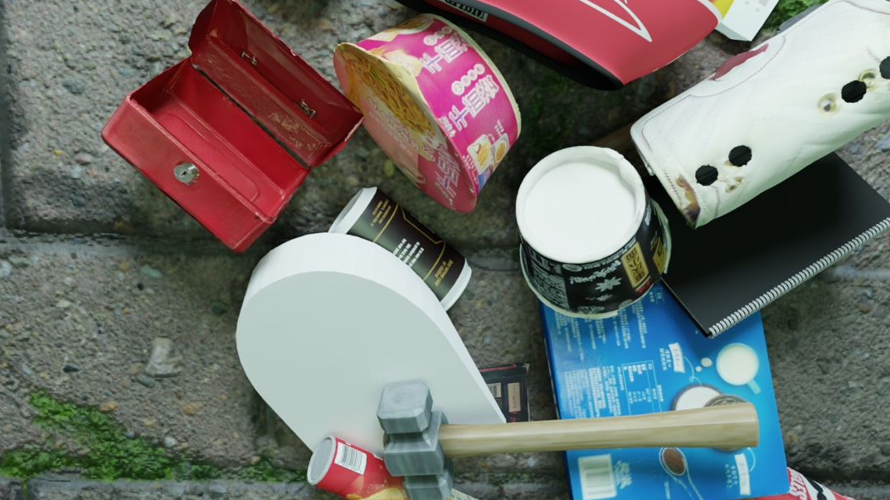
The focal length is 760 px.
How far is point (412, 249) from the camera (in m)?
0.684
